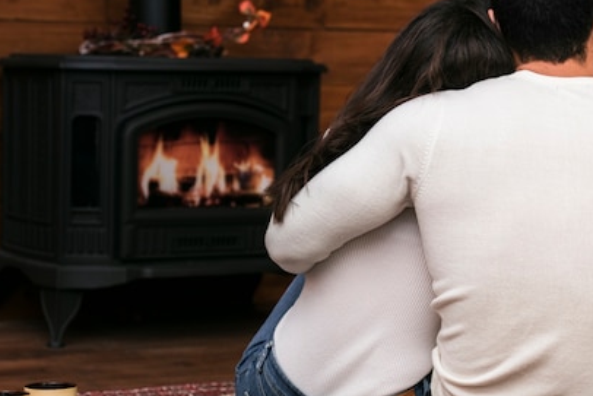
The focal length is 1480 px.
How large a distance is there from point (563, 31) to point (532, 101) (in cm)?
11

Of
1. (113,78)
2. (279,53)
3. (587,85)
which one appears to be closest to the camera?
(587,85)

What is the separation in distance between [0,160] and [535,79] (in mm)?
2316

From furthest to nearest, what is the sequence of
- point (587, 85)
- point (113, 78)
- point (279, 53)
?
point (279, 53), point (113, 78), point (587, 85)

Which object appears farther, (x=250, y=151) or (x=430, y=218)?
(x=250, y=151)

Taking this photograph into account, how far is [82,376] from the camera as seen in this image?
3292mm

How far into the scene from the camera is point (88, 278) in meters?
3.65

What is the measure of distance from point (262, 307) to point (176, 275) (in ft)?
2.26

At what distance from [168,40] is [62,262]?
2.04 ft

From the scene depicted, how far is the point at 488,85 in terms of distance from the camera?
2011 mm

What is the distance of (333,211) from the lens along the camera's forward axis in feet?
6.70

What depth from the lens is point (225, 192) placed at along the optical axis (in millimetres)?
3847

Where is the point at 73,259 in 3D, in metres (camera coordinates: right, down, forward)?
(-0.55, 0.15, 3.67)

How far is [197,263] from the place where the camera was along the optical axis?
3763mm

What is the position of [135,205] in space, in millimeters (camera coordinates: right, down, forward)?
(-400, 18, 3690)

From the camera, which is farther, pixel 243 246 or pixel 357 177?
pixel 243 246

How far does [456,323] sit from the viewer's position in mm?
2028

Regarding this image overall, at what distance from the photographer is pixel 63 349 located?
3.66 meters

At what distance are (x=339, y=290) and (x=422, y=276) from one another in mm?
124

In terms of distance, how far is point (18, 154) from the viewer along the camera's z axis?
3.83 meters

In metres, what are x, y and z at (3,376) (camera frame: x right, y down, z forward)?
(-0.64, 0.39, 3.28)

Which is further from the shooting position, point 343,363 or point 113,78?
point 113,78

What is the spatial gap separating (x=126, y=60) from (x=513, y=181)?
5.99 ft
